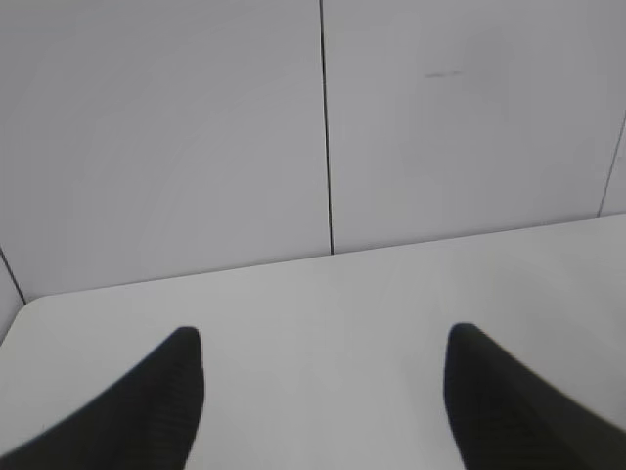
- Of the spot at pixel (x=1, y=38) and the spot at pixel (x=43, y=262), which one is farther from the camera?
- The spot at pixel (x=43, y=262).
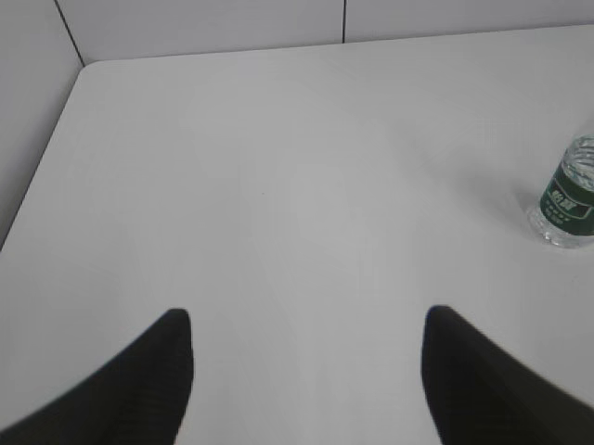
- Of the spot at pixel (x=6, y=200) and the spot at pixel (x=209, y=431), which one is farther from the camera?
- The spot at pixel (x=6, y=200).
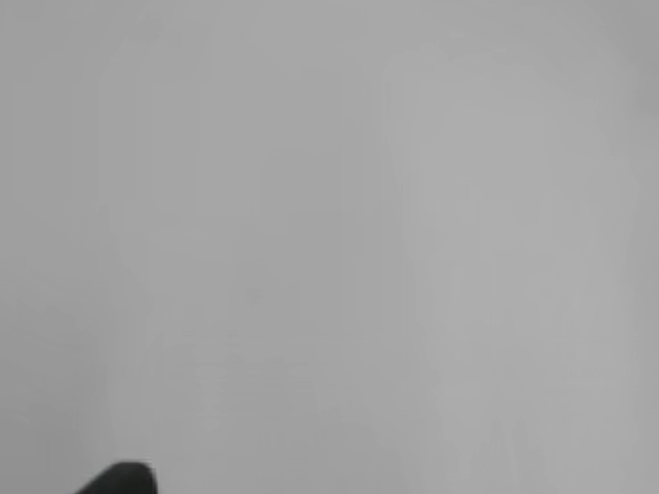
- Of the spot at pixel (x=440, y=468) and the spot at pixel (x=231, y=240), which one is farther from the camera?
- The spot at pixel (x=231, y=240).
